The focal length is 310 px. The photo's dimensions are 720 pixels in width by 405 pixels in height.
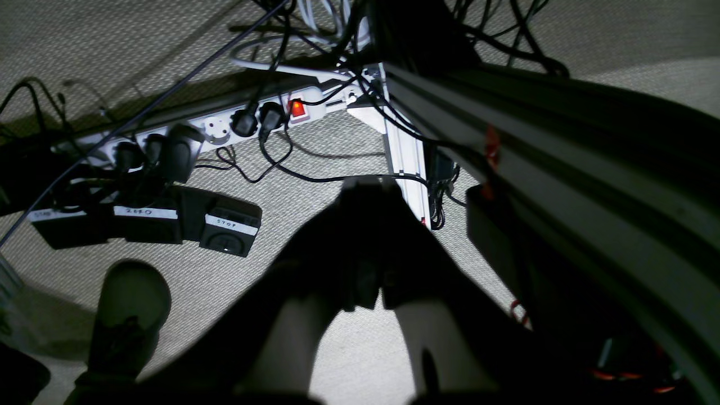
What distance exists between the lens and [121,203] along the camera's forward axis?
1.575 ft

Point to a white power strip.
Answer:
(225,126)

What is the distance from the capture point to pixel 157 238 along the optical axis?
1.688ft
